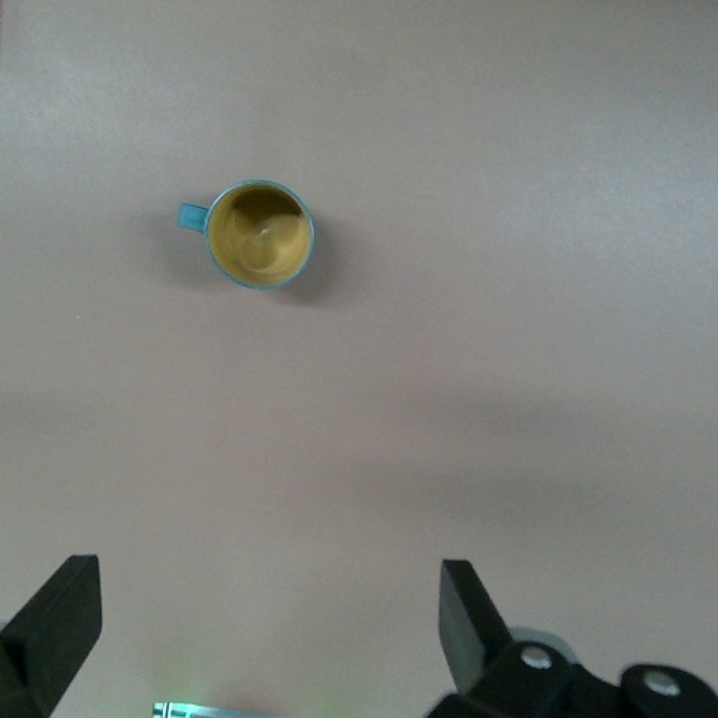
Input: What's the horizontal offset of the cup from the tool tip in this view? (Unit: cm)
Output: left 3.6 centimeters
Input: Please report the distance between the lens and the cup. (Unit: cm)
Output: 52.3 centimeters
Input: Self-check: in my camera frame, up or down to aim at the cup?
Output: up
